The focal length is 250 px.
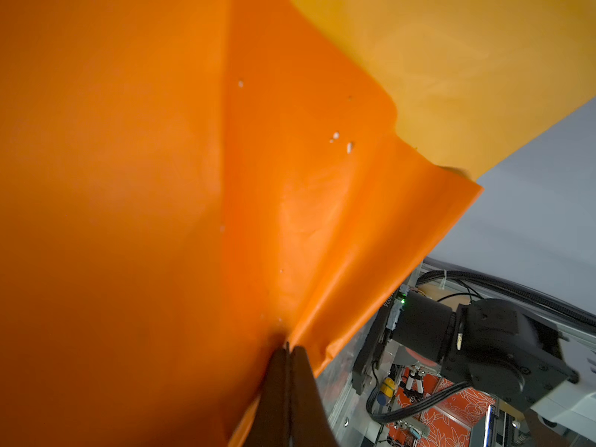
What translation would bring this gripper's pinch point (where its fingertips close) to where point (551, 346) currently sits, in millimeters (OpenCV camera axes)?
(236, 55, 149)

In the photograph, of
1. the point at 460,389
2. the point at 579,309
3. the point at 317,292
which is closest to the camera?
the point at 317,292

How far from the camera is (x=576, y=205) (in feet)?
1.416

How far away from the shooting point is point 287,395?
0.239 ft

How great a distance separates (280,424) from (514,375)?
26.6 cm

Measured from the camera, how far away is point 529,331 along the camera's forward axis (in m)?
0.251

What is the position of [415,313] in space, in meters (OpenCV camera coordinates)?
(0.133, 0.095, 0.295)

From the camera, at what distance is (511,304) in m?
0.281

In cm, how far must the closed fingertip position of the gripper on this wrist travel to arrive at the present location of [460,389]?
27.8

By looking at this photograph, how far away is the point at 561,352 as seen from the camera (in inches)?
9.40

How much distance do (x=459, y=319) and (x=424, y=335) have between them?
4.1 centimetres

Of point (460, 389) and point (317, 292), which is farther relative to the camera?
point (460, 389)

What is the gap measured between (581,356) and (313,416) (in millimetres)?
304

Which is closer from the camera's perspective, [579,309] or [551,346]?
[551,346]

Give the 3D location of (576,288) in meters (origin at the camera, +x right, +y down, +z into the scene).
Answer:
(0.539, 0.117, 0.520)

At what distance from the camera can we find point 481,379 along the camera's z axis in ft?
0.816

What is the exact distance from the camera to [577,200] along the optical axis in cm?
42.8

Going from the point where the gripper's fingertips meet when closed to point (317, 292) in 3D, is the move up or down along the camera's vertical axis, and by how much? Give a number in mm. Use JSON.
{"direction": "up", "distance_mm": 23}

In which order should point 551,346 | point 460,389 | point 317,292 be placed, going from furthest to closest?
1. point 460,389
2. point 551,346
3. point 317,292

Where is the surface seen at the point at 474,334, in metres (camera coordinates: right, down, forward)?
(0.172, 0.102, 0.259)

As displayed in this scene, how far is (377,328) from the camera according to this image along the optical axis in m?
0.275

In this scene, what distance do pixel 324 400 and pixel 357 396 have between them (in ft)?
0.335

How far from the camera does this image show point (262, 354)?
0.293 ft

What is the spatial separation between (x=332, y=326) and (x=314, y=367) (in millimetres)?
17

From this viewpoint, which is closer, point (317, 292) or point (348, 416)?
point (317, 292)

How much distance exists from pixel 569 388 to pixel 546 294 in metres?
0.447
